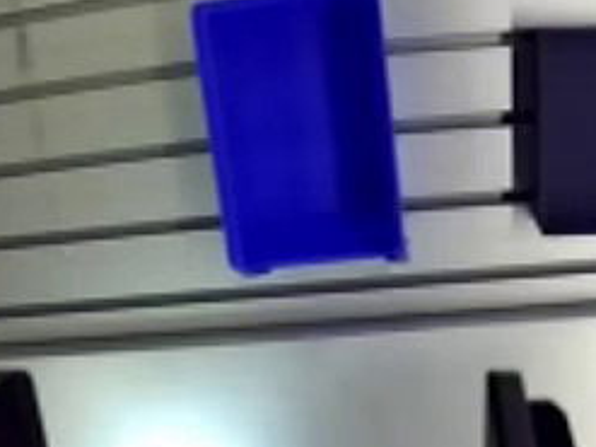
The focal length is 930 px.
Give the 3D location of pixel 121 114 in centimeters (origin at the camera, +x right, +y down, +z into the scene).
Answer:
(-11.5, -7.1, 59.2)

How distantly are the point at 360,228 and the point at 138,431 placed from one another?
0.717 ft

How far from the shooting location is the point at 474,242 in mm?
583

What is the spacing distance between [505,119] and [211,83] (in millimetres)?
187

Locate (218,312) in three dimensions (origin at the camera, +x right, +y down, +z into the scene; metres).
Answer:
(-0.054, 0.059, 0.619)

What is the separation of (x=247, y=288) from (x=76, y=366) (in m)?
0.136

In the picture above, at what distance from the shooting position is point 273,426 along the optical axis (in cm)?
62.1

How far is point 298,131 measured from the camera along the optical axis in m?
0.577

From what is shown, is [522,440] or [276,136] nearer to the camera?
[522,440]

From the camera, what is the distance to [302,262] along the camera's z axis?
1.827ft

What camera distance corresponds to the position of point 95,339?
2.080 feet

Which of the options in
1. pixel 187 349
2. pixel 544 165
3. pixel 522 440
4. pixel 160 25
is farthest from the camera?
pixel 187 349

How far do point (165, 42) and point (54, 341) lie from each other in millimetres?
224

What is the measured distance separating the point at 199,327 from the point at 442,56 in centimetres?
24.1

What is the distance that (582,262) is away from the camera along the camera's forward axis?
1.896ft

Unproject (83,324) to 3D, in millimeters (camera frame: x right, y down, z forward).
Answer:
(-151, 69, 634)

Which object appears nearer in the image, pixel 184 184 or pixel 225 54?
pixel 225 54

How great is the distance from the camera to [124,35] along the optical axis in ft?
1.901

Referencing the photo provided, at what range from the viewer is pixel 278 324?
615 millimetres

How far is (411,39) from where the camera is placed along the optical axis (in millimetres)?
560

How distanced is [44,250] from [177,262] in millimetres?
96

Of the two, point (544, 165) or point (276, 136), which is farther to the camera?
point (276, 136)

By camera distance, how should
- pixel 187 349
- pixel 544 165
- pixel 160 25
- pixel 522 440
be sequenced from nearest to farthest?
pixel 522 440
pixel 544 165
pixel 160 25
pixel 187 349
